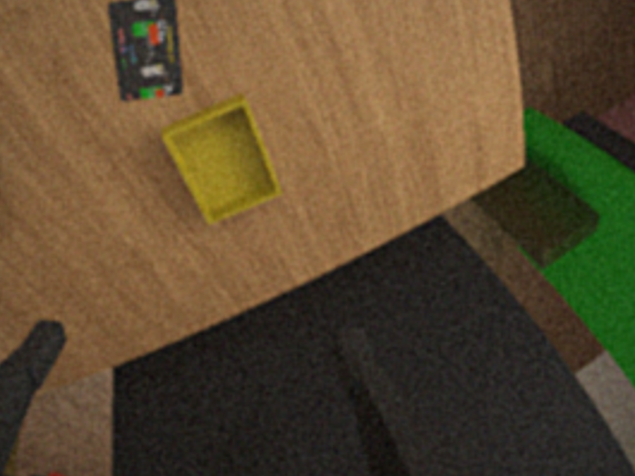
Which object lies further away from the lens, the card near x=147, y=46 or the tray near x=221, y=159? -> the tray
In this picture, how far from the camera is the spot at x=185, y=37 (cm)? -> approx. 28.3cm
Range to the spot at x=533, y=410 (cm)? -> approx. 56.9cm
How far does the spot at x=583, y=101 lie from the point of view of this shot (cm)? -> approx. 145.5cm
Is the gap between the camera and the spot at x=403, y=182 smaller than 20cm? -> no
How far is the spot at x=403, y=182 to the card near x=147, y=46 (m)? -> approx. 0.301m
